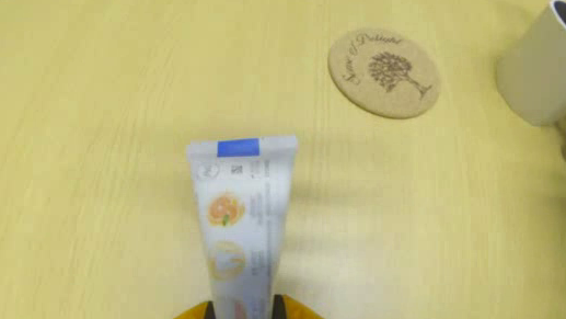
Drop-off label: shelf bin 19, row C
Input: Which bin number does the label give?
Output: Bin 19
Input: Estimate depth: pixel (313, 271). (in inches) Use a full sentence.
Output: Relative to the camera, pixel (313, 271) sits at a depth of 8.6 in.
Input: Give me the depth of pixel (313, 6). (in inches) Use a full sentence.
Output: The z-distance from the camera to pixel (313, 6) is 13.0 in.
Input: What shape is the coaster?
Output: Round
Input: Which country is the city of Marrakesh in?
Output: Marrakesh is in Morocco.
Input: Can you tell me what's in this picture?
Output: A white tube with a blue mark and fruit-like pictures is near the gripper over a pale yellow wooden table, with a printed coaster and part of a light-coloured cup further back.
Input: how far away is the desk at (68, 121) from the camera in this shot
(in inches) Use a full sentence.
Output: Along the camera's viewing axis, the desk at (68, 121) is 10.0 in out.
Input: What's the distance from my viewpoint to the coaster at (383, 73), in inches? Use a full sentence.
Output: The coaster at (383, 73) sits 11.6 in from the camera.
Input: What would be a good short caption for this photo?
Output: White tube at the gripper
